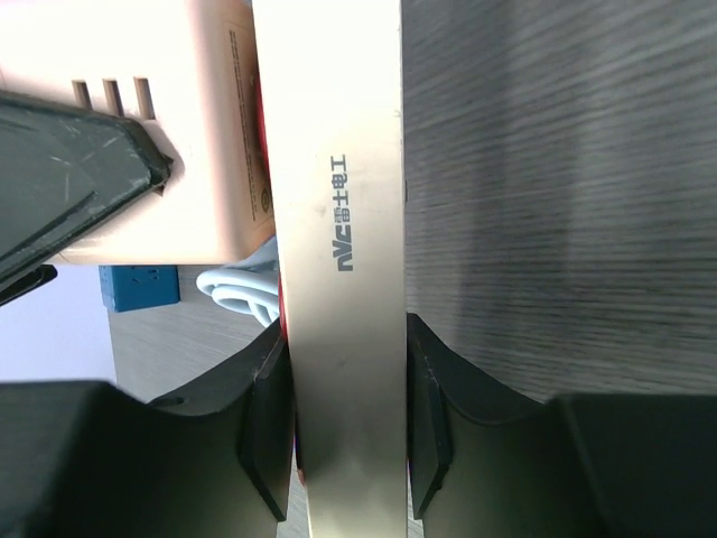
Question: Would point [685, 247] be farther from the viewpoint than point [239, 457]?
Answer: yep

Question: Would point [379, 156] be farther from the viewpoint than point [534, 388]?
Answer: nope

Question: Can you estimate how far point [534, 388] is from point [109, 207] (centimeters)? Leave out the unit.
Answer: 13.3

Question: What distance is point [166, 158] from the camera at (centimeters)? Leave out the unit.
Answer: 8.5

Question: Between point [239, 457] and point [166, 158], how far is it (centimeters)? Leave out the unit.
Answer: 5.7

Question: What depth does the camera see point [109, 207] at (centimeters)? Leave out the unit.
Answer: 8.2

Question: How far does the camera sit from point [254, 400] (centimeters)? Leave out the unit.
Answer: 7.6

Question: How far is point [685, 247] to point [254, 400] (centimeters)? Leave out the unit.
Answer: 10.8

